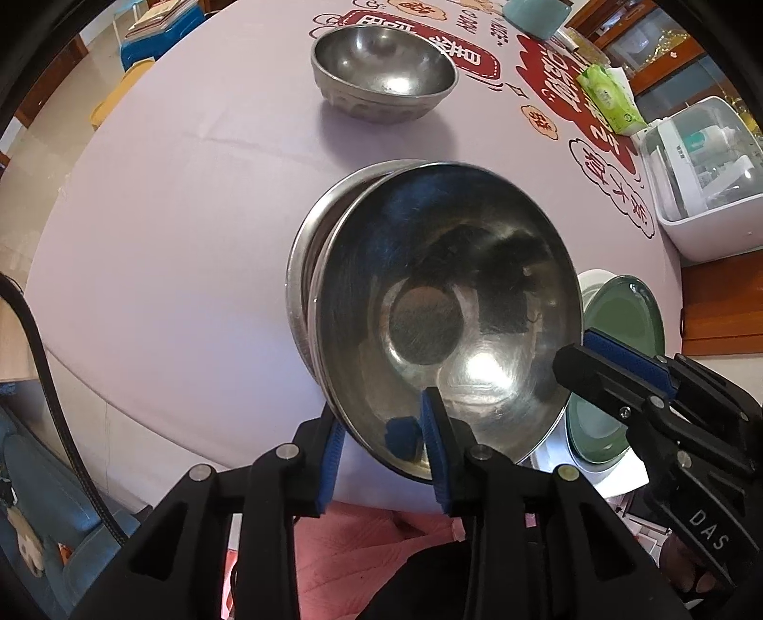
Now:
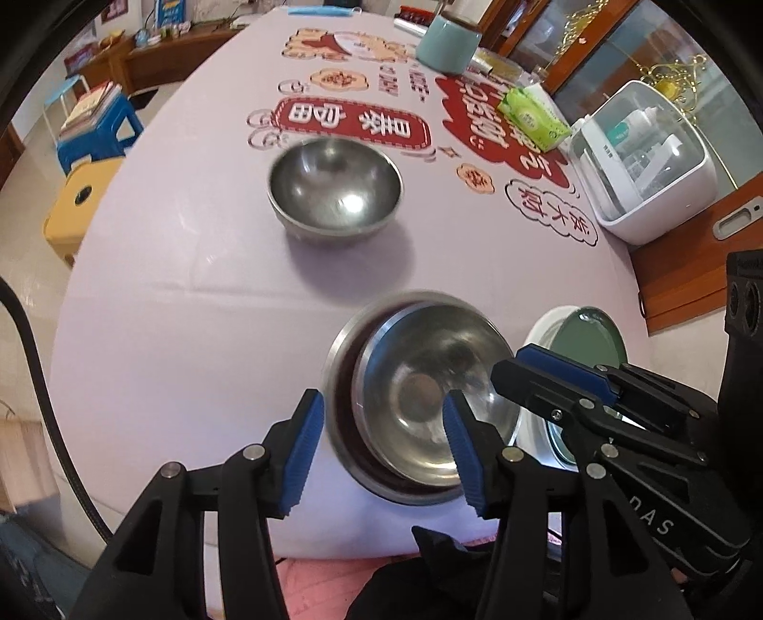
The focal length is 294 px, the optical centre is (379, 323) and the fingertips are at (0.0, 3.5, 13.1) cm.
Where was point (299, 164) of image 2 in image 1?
[351, 42]
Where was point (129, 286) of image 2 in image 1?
[148, 134]
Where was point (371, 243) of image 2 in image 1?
[412, 132]
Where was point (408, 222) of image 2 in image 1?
[458, 130]
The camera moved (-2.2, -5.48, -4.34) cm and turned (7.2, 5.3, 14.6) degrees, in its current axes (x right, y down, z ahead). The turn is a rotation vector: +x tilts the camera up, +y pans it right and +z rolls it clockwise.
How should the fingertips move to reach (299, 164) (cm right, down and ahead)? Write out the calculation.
Same point in image 1: (351, 42)
Lens distortion: too large to triangulate
Estimated depth: about 21.7 cm
Right of the camera: about -6.9 cm
Down from the camera: about -13.5 cm
From the fingertips = (right, down, depth) - fingertips = (-6.9, -13.5, 21.7) - (0.0, 3.5, 13.1) = (-6.9, -17.0, 8.6) cm
Between the fingers? no
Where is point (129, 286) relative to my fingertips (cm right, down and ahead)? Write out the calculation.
Same point in image 1: (148, 134)
Lens distortion: too large to triangulate
Estimated depth: about 19.3 cm
Right of the camera: about -22.8 cm
Down from the camera: about -3.4 cm
From the fingertips = (right, down, depth) - fingertips = (-22.8, -3.4, 19.3) - (0.0, 3.5, 13.1) = (-22.8, -6.9, 6.2) cm
Between the fingers? no
